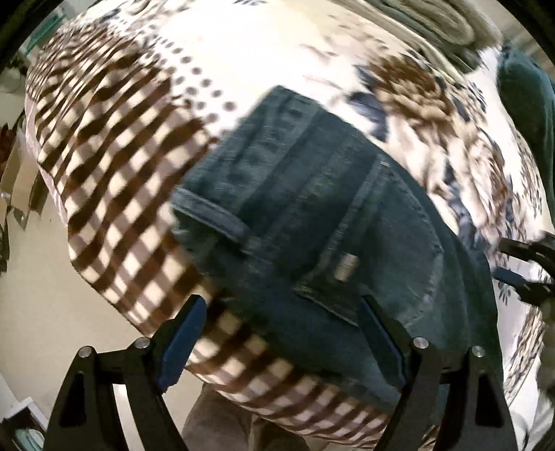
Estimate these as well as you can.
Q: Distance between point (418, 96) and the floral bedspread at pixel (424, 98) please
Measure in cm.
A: 1.0 cm
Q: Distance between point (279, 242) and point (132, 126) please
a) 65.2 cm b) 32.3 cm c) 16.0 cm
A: c)
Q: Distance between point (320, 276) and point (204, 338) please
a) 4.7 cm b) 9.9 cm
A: b)
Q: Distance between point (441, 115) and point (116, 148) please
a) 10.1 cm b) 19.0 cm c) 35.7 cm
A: c)
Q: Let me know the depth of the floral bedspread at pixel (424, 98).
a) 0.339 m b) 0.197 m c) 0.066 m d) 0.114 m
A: b)
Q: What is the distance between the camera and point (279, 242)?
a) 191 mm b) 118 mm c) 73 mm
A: b)
